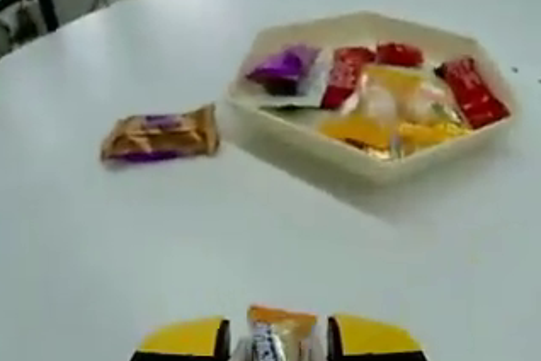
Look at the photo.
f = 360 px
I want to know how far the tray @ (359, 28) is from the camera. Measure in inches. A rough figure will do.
The camera is 13 in from the tray @ (359, 28).
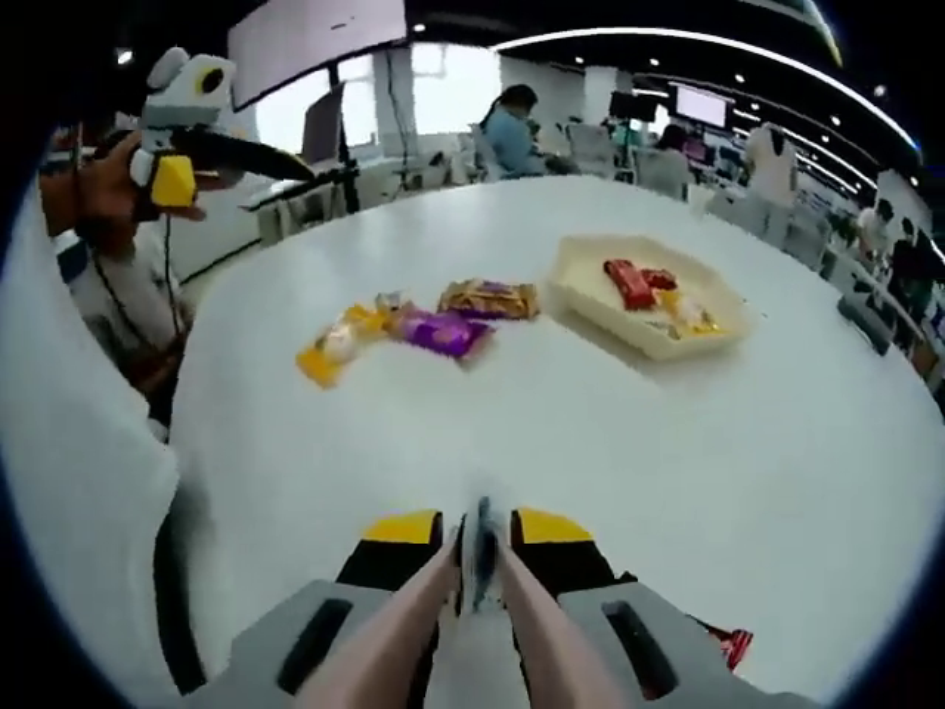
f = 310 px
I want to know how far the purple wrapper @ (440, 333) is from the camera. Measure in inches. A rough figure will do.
The camera is 9 in from the purple wrapper @ (440, 333).
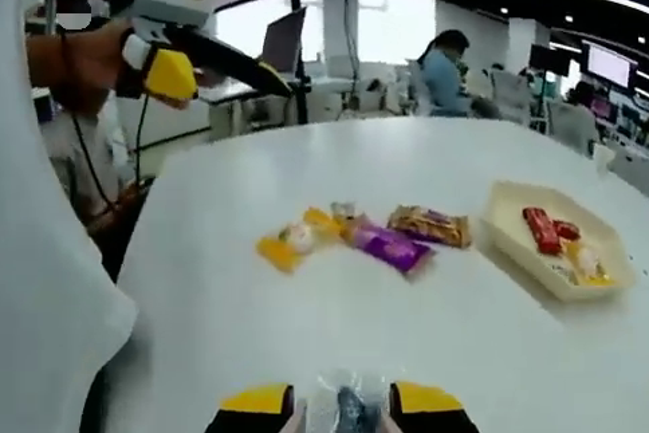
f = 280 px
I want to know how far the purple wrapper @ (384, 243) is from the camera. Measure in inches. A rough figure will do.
The camera is 10 in from the purple wrapper @ (384, 243).
